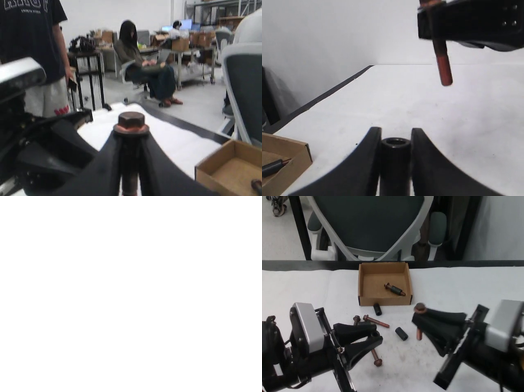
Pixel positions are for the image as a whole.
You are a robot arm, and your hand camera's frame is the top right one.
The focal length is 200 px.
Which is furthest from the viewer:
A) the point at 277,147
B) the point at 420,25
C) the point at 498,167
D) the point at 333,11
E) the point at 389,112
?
the point at 333,11

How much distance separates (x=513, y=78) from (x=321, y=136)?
1.677 feet

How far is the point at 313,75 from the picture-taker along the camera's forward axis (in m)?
1.058

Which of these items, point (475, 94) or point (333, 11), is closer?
point (475, 94)

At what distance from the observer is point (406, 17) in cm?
70.9

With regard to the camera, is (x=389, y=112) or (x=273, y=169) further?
(x=389, y=112)

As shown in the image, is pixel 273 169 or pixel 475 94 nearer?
pixel 273 169

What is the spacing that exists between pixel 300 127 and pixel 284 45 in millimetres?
711

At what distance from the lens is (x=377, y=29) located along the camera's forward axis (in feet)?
2.558

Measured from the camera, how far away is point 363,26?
797mm

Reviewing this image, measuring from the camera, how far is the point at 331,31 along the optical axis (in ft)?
2.859

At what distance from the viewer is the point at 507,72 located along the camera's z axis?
0.596 metres

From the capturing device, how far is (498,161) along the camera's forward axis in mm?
310

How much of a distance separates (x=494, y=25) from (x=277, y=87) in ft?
4.391

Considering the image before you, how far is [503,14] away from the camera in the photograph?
0.157 meters

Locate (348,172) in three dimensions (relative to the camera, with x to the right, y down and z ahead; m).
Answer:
(-0.016, 0.029, 0.072)

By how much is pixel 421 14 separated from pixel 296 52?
1.019 m

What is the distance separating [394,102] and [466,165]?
258 millimetres

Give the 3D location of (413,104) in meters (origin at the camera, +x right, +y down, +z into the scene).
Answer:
(0.050, 0.039, 0.503)

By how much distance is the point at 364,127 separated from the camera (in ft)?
1.461

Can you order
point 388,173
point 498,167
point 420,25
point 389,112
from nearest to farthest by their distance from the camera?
point 388,173
point 420,25
point 498,167
point 389,112

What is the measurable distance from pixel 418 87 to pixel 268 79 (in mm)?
1057

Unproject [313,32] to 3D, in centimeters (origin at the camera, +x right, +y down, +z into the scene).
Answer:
(-35.9, -25.6, 91.3)
